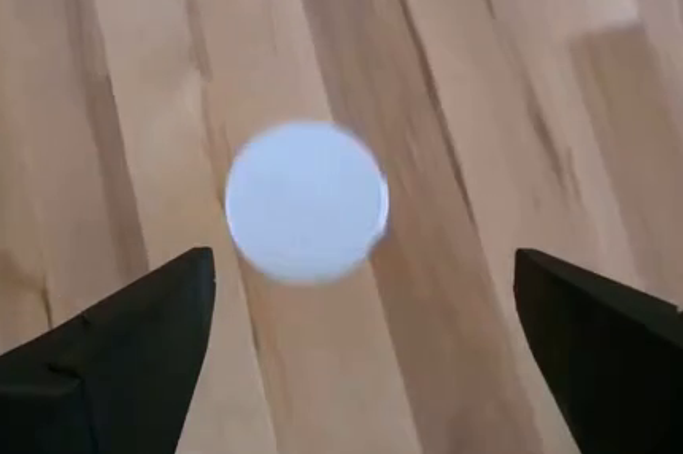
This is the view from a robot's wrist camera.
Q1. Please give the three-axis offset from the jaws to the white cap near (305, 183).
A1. 1.6 cm to the left, 0.4 cm up, 3.9 cm forward

